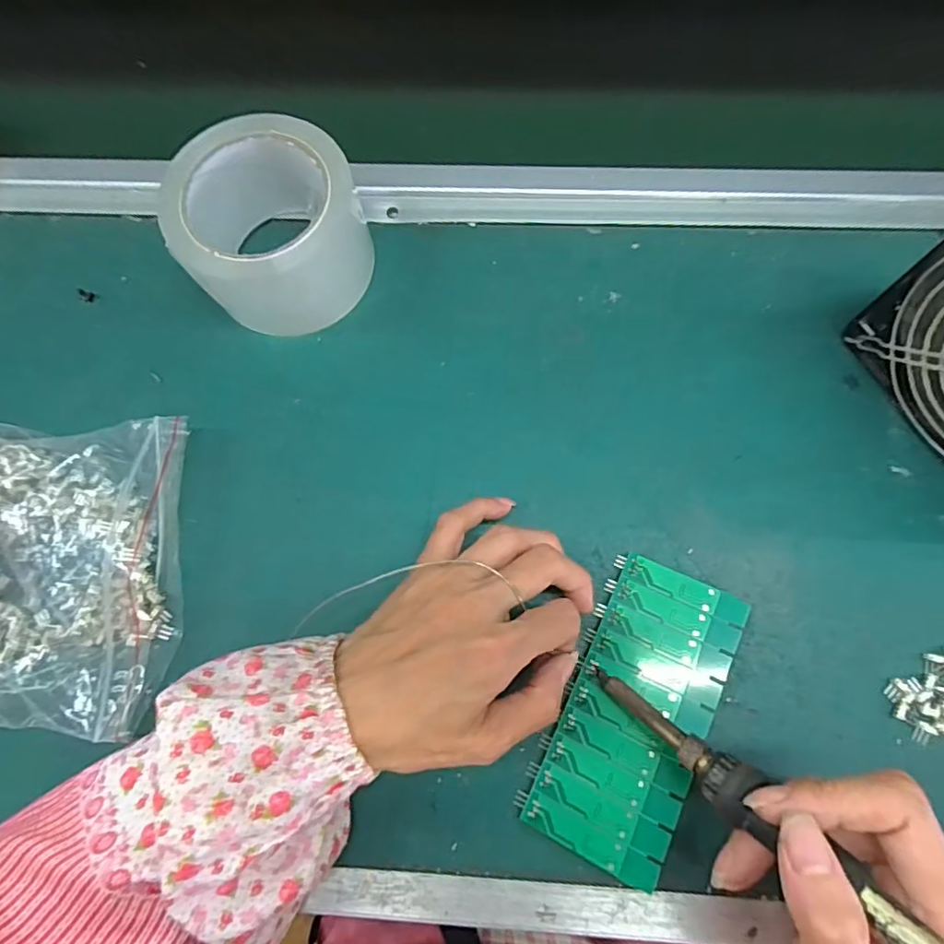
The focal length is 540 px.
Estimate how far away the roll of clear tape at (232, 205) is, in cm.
32.0
